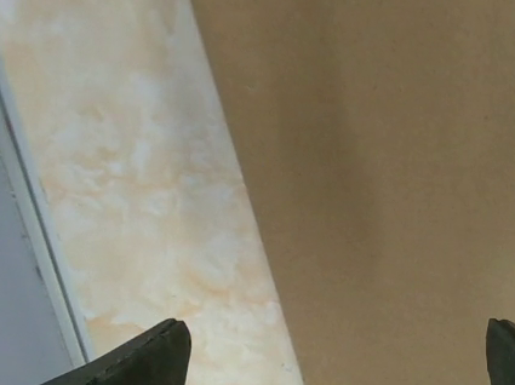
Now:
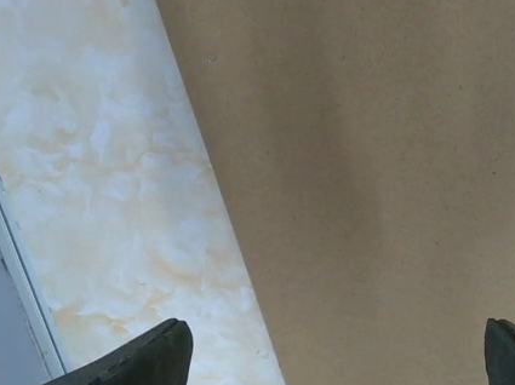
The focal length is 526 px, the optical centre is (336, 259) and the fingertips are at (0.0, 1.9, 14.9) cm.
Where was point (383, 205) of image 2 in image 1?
[408, 226]
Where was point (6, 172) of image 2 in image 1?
[50, 186]
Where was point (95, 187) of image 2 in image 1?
[133, 202]
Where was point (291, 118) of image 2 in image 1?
[322, 142]
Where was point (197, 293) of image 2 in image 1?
[225, 307]
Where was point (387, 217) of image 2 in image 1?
[411, 238]
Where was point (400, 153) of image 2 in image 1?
[425, 177]
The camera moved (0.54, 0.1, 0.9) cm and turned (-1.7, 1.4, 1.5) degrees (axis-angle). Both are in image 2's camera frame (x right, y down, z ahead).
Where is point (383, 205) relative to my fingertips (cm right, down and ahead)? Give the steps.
Match in image 1: (408, 226)
Lens distortion: small
With the camera's turn undone = (408, 226) rotated by (1.7, -1.4, -1.5) degrees = (394, 209)
Disparity in x = 394 - 383 = 11 px
Pixels from centre = 394 - 336 = 58 px
Depth = (focal length * move right - pixels from centre * move ahead) / disparity = (526 * 0.54 - 58 * 0.9) / 11 = (284.04 - 52.2) / 11 = 231.84 / 11 = 21.1 cm
Right of the camera = (x - centre x) * depth / focal length = (383 - 336) * 21.1 / 526 = 1.9 cm
Down from the camera = (y - centre y) * depth / focal length = (205 - 259) * 21.1 / 526 = -2.2 cm
From the fingertips = (right, down, depth) - fingertips = (1.9, -2.2, 21.1) - (0.0, 1.9, 14.9) = (1.9, -4.1, 6.2) cm
Between the fingers? no
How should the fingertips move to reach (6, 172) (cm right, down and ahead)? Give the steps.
Match in image 1: (50, 186)
Lens distortion: small
With the camera's turn undone = (50, 186) rotated by (1.7, -1.4, -1.5) degrees = (30, 177)
Disparity in x = 30 - 6 = 24 px
Pixels from centre = 30 - 336 = -306 px
Depth = (focal length * move right - pixels from centre * move ahead) / disparity = (526 * 0.54 - (-306) * 0.9) / 24 = (284.04 - (-275.4)) / 24 = 559.44 / 24 = 23.3 cm
Right of the camera ≈ -14.8 cm
Down from the camera ≈ -3.9 cm
From the fingertips = (right, down, depth) - fingertips = (-14.8, -3.9, 23.3) - (0.0, 1.9, 14.9) = (-14.8, -5.8, 8.4) cm
Between the fingers? no
